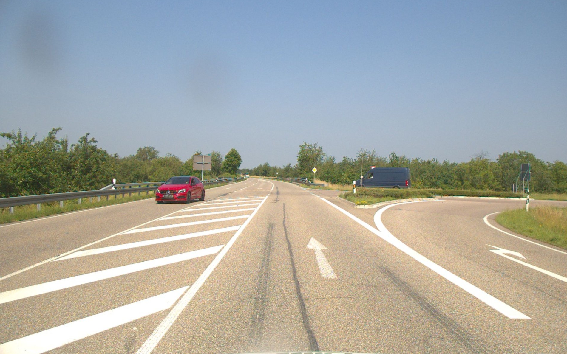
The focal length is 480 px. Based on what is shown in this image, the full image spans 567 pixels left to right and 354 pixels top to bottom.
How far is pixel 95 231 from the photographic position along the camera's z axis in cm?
1305

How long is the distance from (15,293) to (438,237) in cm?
1062

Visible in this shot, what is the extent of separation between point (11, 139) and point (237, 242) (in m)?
20.2

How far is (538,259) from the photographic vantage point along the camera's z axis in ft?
33.3

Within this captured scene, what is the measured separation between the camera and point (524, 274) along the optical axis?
327 inches

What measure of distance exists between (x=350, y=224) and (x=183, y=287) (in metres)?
10.2

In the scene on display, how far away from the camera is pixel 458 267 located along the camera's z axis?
863cm

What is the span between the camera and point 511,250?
1151 cm

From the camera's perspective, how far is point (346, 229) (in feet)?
48.0

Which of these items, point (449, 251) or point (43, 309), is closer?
point (43, 309)

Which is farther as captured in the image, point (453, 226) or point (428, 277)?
point (453, 226)

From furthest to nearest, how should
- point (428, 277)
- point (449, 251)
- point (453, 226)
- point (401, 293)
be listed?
point (453, 226) → point (449, 251) → point (428, 277) → point (401, 293)

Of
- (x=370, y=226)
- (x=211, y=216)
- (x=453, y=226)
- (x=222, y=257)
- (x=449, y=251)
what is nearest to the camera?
(x=222, y=257)

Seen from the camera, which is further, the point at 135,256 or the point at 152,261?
the point at 135,256

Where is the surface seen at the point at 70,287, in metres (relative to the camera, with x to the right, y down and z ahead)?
(-2.94, 1.46, 6.69)

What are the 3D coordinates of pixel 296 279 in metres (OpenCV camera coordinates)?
(0.20, 1.49, 7.32)

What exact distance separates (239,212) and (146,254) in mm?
10942

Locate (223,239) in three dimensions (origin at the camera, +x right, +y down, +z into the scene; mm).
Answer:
(-1475, 1457, 11821)

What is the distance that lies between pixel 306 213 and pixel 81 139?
72.6 feet

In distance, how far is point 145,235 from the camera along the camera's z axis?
12296mm

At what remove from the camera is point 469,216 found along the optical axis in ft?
74.0

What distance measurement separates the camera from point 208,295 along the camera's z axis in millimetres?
6354

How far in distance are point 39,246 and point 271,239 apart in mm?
5188
